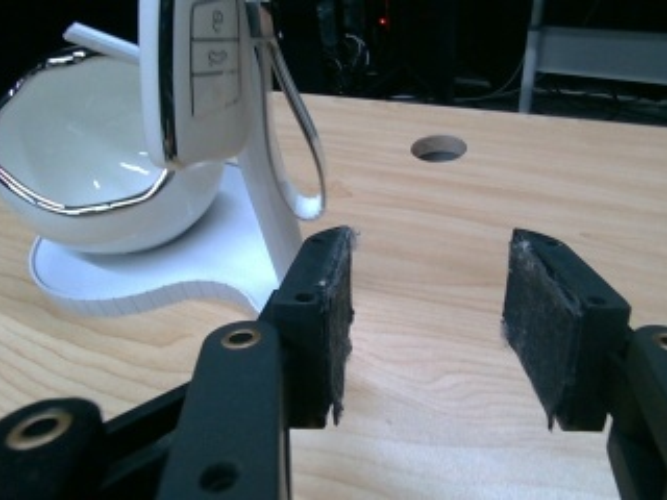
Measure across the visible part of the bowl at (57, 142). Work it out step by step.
Actual size ≈ 13.1 cm
Opposite edges: (22, 80), (164, 240)
Apparent size = √((164 − 22)² + (240 − 80)²) = 214 px
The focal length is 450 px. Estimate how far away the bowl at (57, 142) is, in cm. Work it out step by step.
Distance = focal length × actual size ÷ apparent size = 450 × 13.1 ÷ 214 = 27.5 cm
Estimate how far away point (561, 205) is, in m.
0.33
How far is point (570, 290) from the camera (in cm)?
7.7
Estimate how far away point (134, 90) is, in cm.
30.6
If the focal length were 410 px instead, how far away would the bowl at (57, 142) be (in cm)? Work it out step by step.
Distance = focal length × actual size ÷ apparent size = 410 × 13.1 ÷ 214 = 25.1 cm
